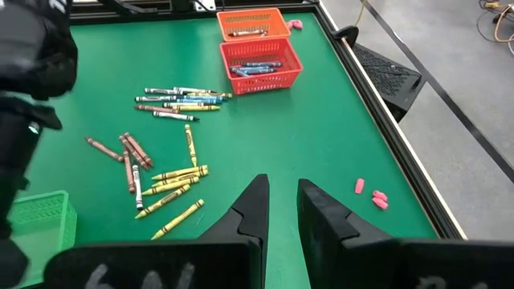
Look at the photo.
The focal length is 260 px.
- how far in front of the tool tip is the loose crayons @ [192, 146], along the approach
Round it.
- That'd be 34 cm.
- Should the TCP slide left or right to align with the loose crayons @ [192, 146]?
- Left, as far as I can tell.
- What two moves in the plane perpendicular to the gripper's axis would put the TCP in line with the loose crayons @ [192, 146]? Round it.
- You'd move 14 cm to the left and 12 cm down.
